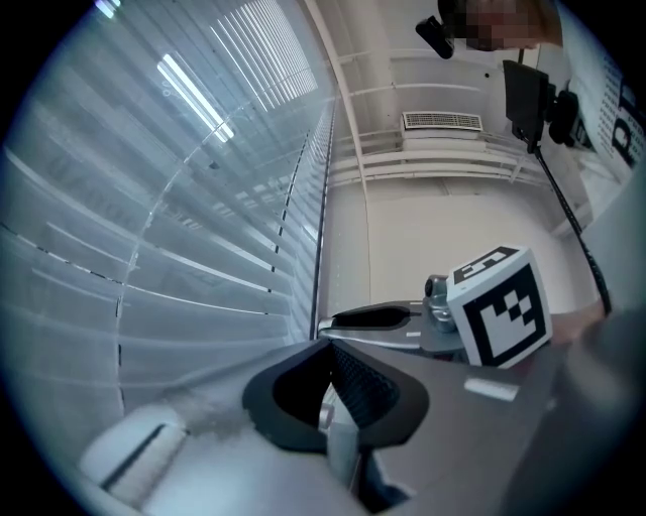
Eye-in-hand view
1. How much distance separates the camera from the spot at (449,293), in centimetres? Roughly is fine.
8 centimetres
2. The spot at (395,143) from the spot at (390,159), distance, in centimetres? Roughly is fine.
43 centimetres
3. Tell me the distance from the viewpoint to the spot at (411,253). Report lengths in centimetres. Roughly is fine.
130 centimetres
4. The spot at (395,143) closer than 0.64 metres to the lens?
Nope
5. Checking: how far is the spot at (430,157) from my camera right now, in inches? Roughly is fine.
47 inches
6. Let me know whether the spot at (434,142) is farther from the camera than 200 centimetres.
Nope
